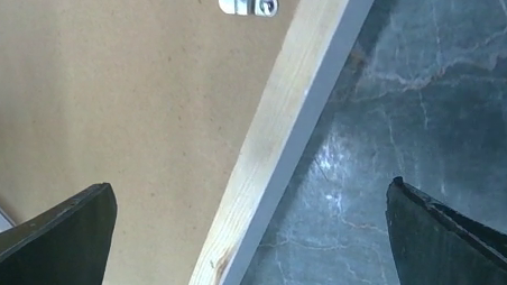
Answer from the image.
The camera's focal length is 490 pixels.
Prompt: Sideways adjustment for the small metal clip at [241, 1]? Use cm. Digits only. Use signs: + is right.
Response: -0.3

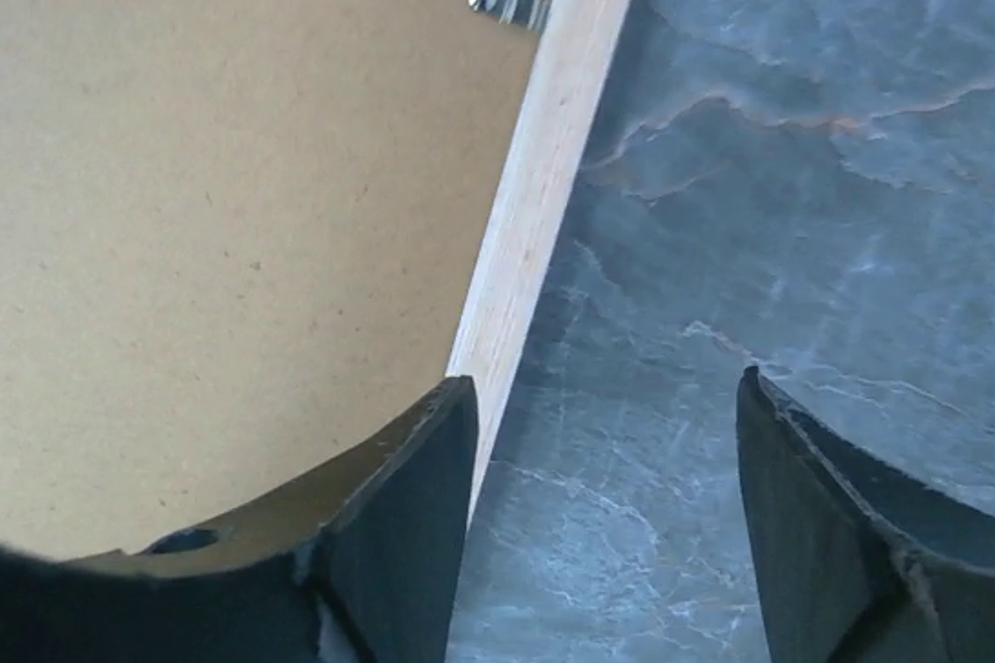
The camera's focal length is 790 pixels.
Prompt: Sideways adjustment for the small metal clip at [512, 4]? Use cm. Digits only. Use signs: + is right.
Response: -2.2

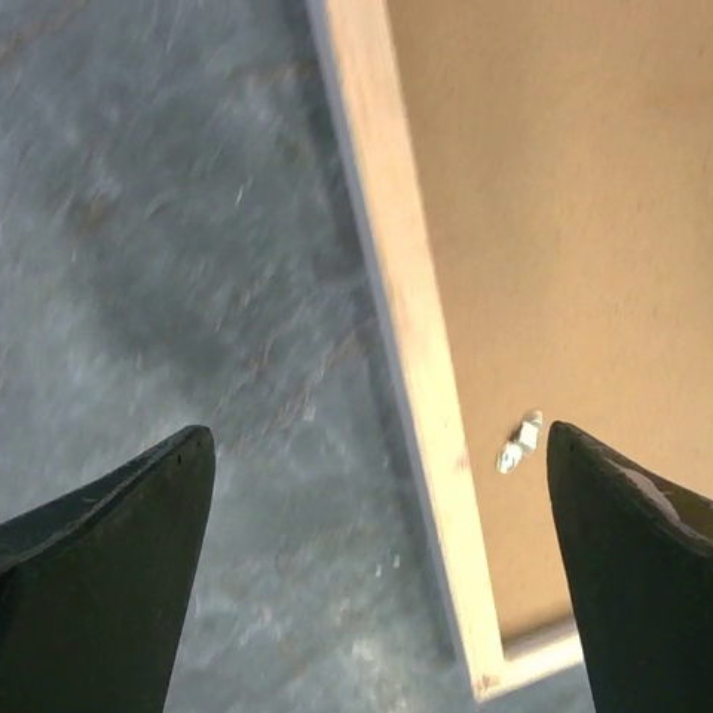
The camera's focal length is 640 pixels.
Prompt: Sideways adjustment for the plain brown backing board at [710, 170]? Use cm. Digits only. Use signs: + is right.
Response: 10.8

